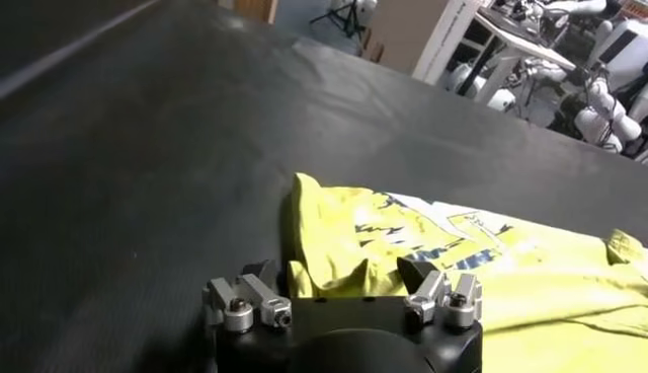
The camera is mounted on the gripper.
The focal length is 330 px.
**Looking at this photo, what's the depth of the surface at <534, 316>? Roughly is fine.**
27 cm

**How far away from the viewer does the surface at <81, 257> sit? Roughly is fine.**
21 cm

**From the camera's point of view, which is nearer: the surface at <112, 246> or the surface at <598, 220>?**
the surface at <112, 246>

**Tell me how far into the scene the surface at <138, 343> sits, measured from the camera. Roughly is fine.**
19 cm

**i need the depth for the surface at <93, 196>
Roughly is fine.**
24 cm

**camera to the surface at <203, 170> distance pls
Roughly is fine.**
29 cm

